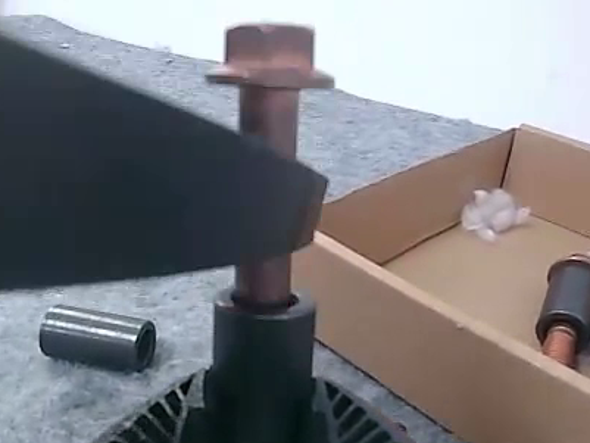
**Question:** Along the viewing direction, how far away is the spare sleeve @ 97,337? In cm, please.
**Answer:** 20.3 centimetres

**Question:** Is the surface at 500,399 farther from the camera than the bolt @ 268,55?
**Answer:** yes

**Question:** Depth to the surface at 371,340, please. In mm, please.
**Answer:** 204 millimetres

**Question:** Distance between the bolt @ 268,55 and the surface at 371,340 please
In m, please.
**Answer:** 0.127 metres

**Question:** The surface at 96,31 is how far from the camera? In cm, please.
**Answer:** 57.0 centimetres

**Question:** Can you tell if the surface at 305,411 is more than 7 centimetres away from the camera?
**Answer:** yes

